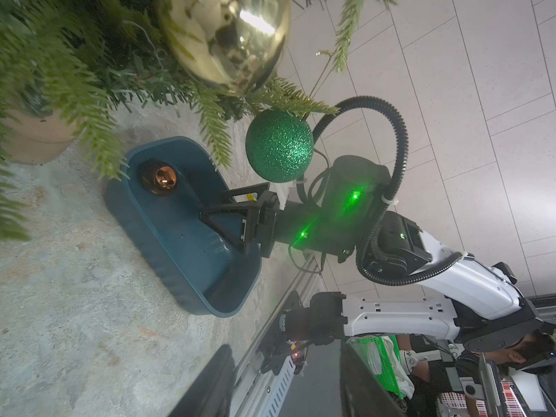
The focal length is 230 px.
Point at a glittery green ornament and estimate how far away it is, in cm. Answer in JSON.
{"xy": [279, 136], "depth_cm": 17.3}
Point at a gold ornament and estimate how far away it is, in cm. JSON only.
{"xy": [224, 37], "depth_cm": 9.4}
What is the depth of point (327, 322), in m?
0.458
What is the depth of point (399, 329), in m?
0.430
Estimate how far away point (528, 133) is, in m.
0.543
